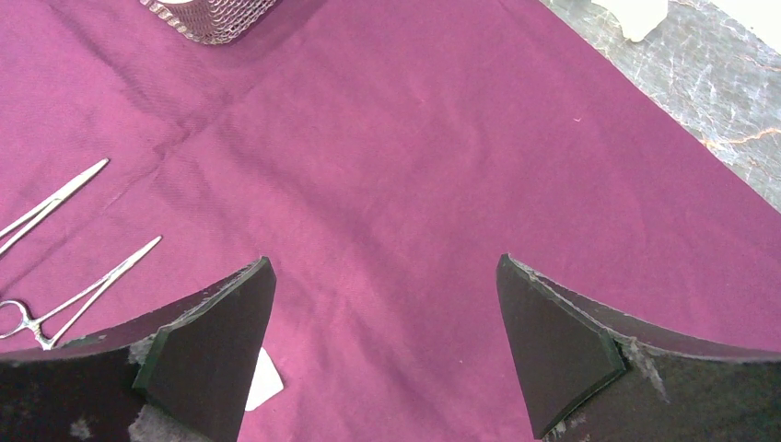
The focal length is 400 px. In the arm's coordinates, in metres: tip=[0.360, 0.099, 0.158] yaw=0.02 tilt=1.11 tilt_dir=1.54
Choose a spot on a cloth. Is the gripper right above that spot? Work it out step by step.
Cloth: pixel (405, 138)
Going straight down, the gripper lands at: (369, 288)
Offset right in the picture: about 0.028 m
Offset up in the picture: about 0.116 m
Picture right, in the arm's axes = (cos(yaw), sin(yaw)) = (cos(0.02), sin(0.02)) = (1.000, 0.020)
Picture up, in the arm's axes = (-sin(yaw), cos(yaw)) = (-0.020, 1.000)
Move = offset right * picture right + offset up * picture up = 0.028 * (1.000, 0.020) + 0.116 * (-0.020, 1.000) = (0.026, 0.117) m
Target = tip + move = (0.360, 0.099) + (0.026, 0.117) = (0.386, 0.216) m
Distance to move = sqrt(0.026^2 + 0.117^2) = 0.120 m
Lined up (within 0.02 m)? 0.120 >= 0.02, so no
